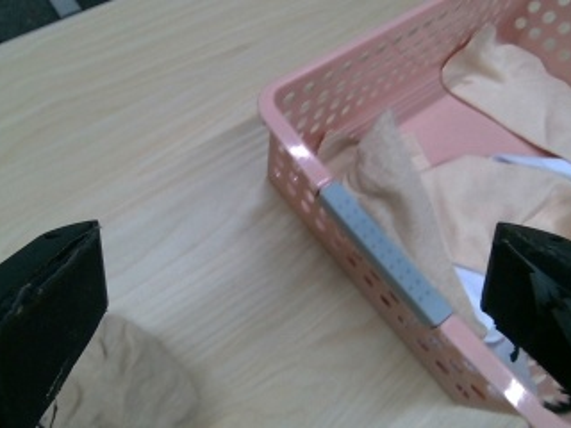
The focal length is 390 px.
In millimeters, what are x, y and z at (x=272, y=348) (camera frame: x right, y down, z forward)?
(-9, 82, 234)

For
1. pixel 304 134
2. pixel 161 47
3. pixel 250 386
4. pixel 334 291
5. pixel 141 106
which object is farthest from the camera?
pixel 161 47

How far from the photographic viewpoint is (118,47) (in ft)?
1.045

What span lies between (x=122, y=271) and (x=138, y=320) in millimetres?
33

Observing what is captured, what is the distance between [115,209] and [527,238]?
243 millimetres

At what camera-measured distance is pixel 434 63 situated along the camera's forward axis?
0.331 m

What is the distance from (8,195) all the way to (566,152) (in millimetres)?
410

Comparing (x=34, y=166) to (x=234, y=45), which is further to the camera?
(x=234, y=45)

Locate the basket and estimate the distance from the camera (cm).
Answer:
[380,241], 18.0 cm

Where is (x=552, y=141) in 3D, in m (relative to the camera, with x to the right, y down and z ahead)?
(0.207, -0.056, 0.314)

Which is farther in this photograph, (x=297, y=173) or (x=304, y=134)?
(x=304, y=134)

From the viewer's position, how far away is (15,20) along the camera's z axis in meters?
1.067

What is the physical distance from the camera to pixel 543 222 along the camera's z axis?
266 mm

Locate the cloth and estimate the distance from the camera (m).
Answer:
(122,382), 0.216 m

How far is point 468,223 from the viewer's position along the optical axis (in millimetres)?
262

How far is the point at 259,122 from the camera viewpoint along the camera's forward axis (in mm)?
303

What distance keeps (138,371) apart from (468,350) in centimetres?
17.4

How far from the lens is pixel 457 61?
0.339m

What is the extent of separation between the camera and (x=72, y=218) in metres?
0.252
